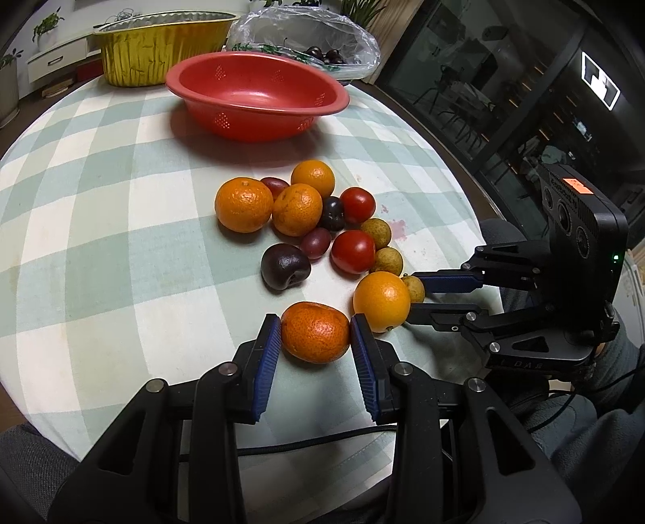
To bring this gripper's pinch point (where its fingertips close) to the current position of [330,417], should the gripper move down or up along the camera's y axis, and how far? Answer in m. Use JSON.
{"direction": "down", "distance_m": 0.059}

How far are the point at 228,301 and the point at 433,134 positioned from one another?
2.488 m

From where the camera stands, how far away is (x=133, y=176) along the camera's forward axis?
0.157 meters

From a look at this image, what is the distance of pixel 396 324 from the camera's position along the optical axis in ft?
0.484

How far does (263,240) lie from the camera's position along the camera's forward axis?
0.567 ft

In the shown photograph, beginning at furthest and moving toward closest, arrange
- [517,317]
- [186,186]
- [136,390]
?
[186,186], [517,317], [136,390]

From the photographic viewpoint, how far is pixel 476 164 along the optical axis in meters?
1.723

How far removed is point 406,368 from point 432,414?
23mm

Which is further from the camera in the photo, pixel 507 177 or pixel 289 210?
pixel 507 177

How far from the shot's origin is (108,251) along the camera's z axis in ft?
0.405

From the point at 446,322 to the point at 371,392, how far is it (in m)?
0.097

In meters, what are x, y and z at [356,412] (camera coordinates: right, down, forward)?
(0.026, 0.096, 0.132)

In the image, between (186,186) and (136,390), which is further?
(186,186)

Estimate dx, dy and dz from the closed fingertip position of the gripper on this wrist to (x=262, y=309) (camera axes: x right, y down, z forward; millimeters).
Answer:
(-32, -4, 17)

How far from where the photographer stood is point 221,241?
0.160 metres

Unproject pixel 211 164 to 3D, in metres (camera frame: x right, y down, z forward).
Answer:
(-0.090, -0.082, 0.193)

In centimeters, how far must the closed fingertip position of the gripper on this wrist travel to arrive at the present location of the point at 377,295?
4.3

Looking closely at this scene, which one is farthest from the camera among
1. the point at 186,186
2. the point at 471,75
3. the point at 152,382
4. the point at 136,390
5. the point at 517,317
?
the point at 471,75

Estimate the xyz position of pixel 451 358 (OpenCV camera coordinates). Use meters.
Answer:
(0.116, 0.085, 0.175)

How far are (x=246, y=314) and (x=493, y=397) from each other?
0.132 meters

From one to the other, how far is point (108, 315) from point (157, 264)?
47 millimetres

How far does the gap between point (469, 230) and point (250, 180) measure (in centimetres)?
29.4

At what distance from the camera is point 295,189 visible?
0.165 meters

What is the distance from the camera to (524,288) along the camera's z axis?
0.482 feet

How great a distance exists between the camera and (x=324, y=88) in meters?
0.252

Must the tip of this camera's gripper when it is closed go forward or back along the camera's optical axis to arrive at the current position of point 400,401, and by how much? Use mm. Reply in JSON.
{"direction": "back", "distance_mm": 64}

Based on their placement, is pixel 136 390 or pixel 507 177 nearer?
pixel 136 390
